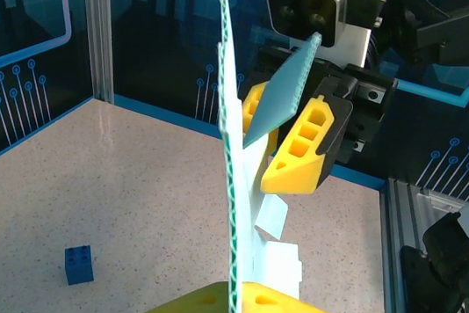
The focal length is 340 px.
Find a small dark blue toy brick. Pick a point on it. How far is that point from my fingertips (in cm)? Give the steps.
Where the fingertips would meet: pixel (235, 301), depth ≈ 9.3 cm
Small dark blue toy brick: pixel (77, 257), depth ≈ 44.2 cm
Forward = object depth − fingertip depth = 44.2 − 9.3 = 34.9 cm
Right of the fingertips ≈ -20.1 cm
Down from the fingertips ≈ 7.2 cm
Total distance = √(forward² + right² + down²) = √(34.9² + (-20.1)² + 7.2²) = 40.9 cm
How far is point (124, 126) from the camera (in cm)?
76.5
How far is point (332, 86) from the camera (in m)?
0.212
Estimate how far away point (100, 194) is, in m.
0.589
